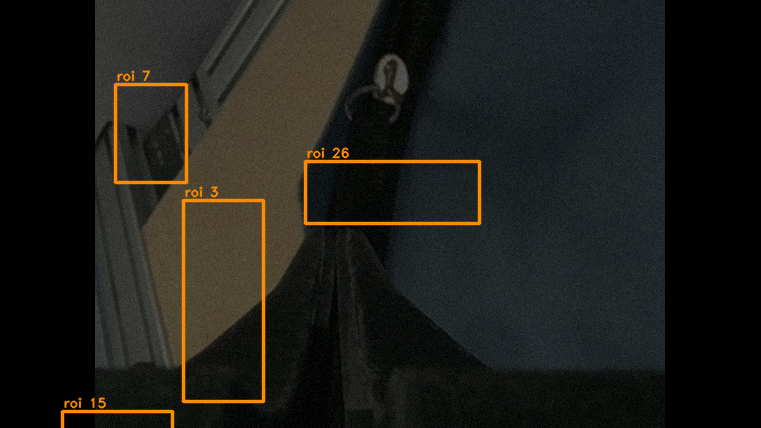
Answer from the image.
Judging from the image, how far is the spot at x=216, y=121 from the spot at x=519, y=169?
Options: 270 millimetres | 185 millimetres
270 millimetres
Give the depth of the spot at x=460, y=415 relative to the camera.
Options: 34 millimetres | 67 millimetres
34 millimetres
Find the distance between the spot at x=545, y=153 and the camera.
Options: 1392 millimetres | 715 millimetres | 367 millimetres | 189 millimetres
189 millimetres
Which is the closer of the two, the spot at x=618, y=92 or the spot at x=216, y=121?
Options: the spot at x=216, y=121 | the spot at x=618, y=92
the spot at x=618, y=92
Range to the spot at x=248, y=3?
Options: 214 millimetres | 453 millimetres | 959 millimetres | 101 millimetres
453 millimetres
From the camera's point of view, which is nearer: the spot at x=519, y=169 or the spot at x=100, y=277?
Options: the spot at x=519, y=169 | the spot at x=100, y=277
the spot at x=519, y=169
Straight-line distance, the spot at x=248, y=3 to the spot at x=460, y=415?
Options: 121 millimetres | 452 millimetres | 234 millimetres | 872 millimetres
452 millimetres
